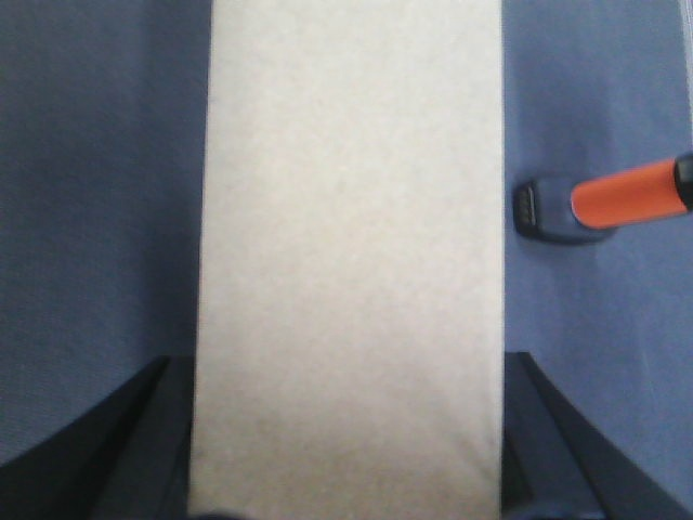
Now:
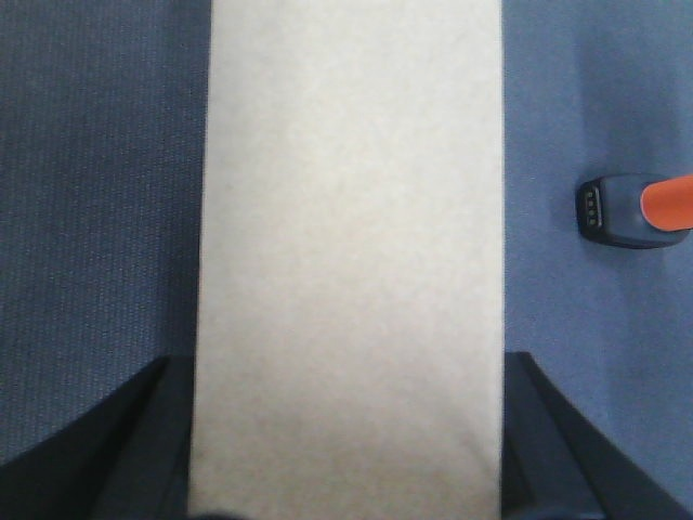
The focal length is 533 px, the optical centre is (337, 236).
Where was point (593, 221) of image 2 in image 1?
[528, 220]
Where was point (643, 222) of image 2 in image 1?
[573, 220]
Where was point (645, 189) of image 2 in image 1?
[576, 188]
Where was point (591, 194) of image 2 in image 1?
[526, 194]
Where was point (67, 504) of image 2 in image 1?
on the gripper
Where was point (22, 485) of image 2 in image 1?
on the gripper
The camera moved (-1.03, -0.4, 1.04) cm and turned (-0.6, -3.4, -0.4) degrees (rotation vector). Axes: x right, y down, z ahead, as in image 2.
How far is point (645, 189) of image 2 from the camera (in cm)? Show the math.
Same point in image 1: (576, 188)
Lens distortion: small
Corrected for the turn = (576, 188) rotated by (0.6, 3.4, 0.4) degrees = (616, 183)
Parallax in x = 616 - 645 = -29 px
Pixels from centre = 616 - 337 = 279 px
Depth = (focal length * move right - pixels from centre * move ahead) / parallax = (533 * (-1.03) - 279 * 1.04) / (-29) = (-548.99 - 290.16) / (-29) = -839.15 / (-29) = 28.9 cm
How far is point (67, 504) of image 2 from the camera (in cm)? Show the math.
Same point in image 1: it moves with the camera, so can't triangulate
Depth by eye: about 6.2 cm
